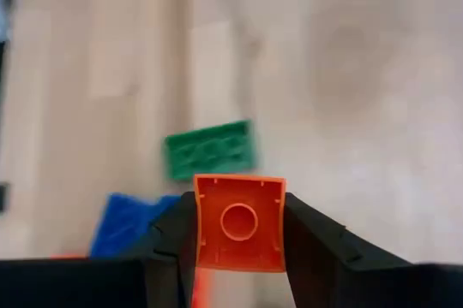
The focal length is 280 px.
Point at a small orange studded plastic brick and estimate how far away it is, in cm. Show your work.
Location: (238, 199)
Edge pixels: (240, 175), (240, 269)
Size in the image = 269 − 175 = 94 px
Physical size ≈ 3.2 cm
Depth = focal length × physical size / size in the image = 280 × 3.2 / 94 = 9.5 cm
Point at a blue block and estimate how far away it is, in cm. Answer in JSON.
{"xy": [130, 214], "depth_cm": 19.7}
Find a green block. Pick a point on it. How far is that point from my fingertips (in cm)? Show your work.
Where the fingertips would meet: at (243, 202), depth ≈ 10.9 cm
Green block: at (212, 150), depth ≈ 19.5 cm
Forward = object depth − fingertip depth = 19.5 − 10.9 = 8.6 cm
Right of the fingertips ≈ -1.4 cm
Down from the fingertips ≈ -2.2 cm
Distance = √(forward² + right² + down²) = √(8.6² + (-1.4)² + (-2.2)²) = 9.0 cm
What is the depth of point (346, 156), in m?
0.195
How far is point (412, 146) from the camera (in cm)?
18.8
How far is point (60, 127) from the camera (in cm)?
24.3
